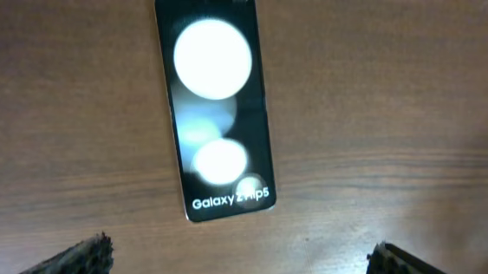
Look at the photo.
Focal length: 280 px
What left-right shift would put the TCP in line with the phone at pixel (206, 27)? A rough figure will do. Reply in plain English.
3 cm to the left, roughly.

how far till the fingertips are even with the phone at pixel (206, 27)
A rough figure will do. Reply in plain English.
15 cm forward.

